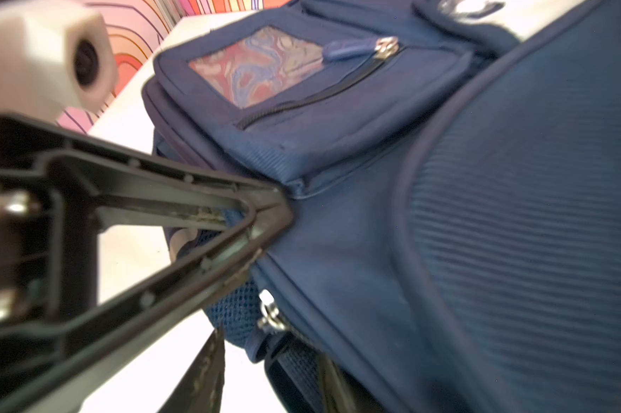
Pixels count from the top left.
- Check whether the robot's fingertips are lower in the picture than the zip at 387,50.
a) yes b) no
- a
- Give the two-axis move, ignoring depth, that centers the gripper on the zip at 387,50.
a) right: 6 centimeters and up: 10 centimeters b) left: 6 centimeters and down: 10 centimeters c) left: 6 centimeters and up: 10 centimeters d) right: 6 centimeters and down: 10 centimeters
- a
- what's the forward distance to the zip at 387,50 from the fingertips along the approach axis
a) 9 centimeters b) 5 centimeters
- a
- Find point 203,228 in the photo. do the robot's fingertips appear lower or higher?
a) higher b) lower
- b
